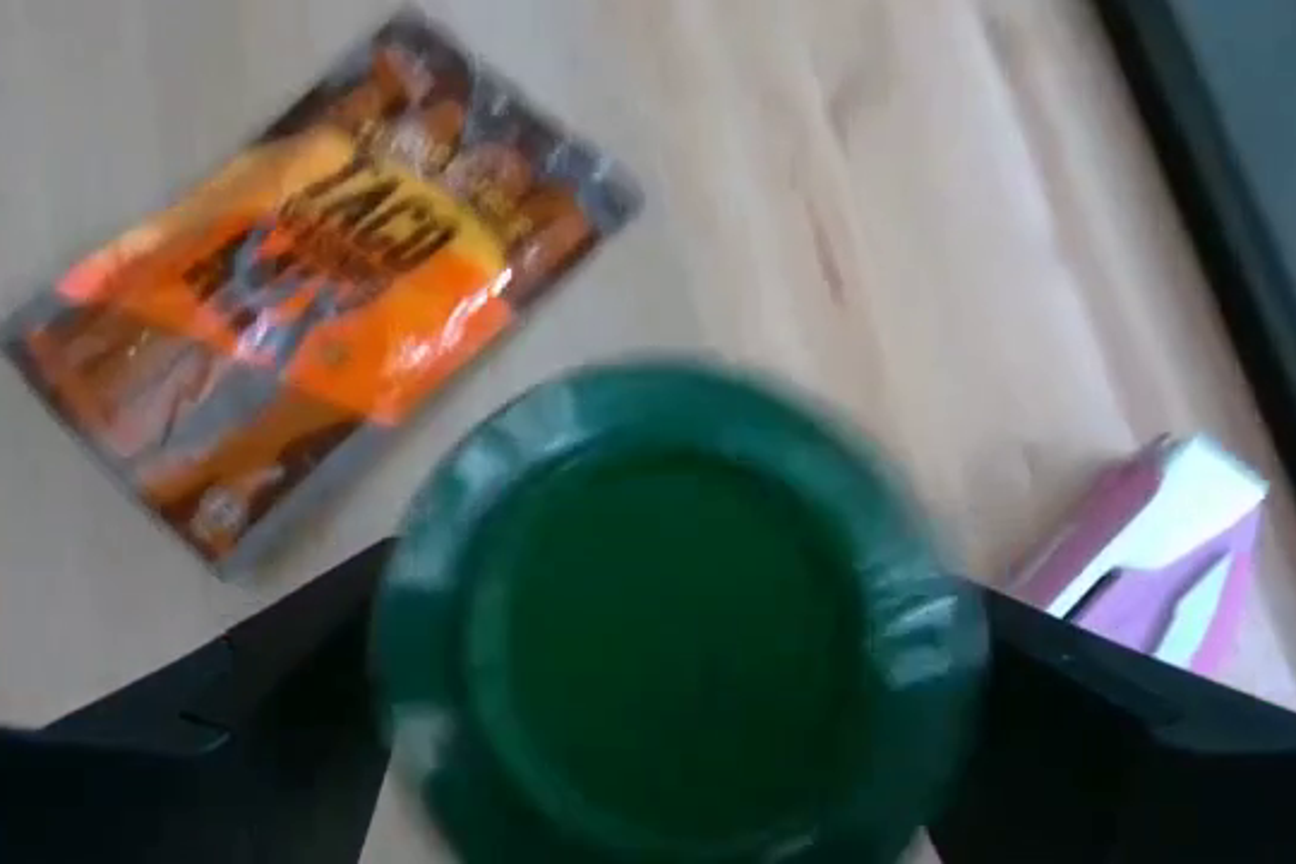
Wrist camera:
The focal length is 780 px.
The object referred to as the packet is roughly 4.9 inches long.
